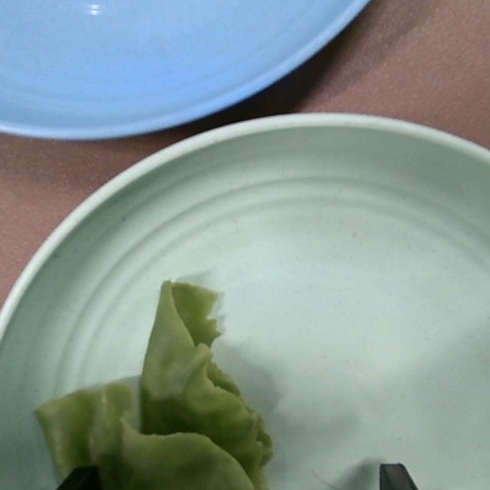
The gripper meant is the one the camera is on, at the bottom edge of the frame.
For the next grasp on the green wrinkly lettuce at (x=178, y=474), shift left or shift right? left
